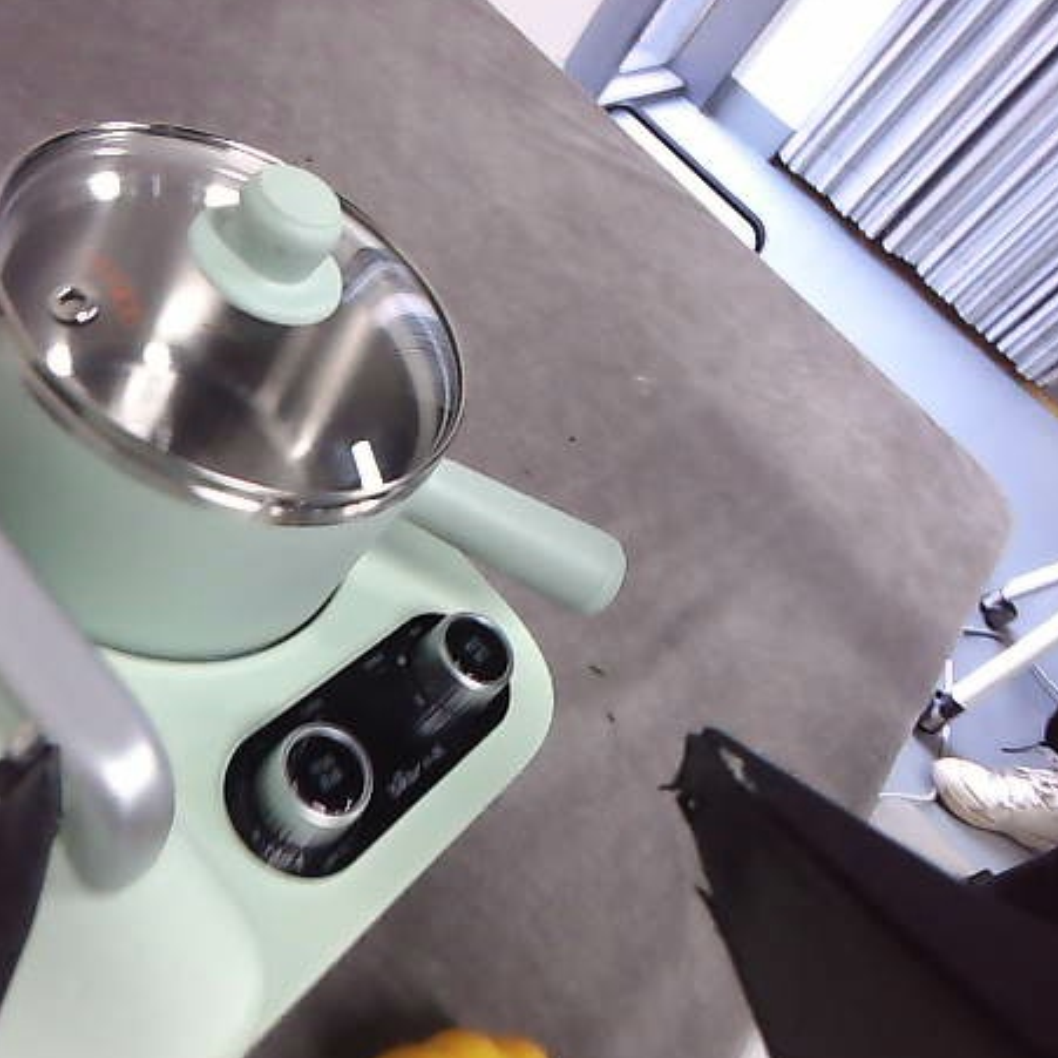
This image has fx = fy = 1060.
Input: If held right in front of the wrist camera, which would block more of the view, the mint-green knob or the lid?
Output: the lid
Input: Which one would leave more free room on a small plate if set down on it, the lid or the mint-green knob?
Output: the mint-green knob
